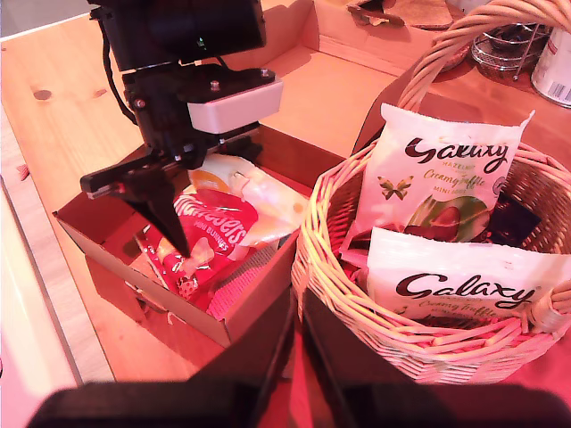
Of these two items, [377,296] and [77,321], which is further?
[77,321]

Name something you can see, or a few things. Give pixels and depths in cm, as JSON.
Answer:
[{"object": "bag", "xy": [210, 232], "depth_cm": 36.0}]

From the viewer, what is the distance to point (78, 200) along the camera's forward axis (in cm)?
36.6

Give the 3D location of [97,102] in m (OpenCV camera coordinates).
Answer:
(-0.274, -0.162, 0.574)

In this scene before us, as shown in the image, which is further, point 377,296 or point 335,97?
point 335,97

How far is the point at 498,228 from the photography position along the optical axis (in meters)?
0.302

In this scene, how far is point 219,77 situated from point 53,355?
10.85 inches

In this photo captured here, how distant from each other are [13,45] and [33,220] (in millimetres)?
429

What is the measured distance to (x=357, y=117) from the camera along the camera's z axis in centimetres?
50.3

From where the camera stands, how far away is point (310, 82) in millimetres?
554

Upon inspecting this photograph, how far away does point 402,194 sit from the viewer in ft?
0.867

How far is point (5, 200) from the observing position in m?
0.464

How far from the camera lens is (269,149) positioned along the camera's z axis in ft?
1.439

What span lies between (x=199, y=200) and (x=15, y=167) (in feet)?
0.930

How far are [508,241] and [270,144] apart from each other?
244 mm

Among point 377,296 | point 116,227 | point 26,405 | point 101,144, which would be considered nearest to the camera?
point 377,296

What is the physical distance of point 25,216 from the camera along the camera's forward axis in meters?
0.448

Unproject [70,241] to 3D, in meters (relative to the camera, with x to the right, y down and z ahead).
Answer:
(-0.232, 0.026, 0.425)
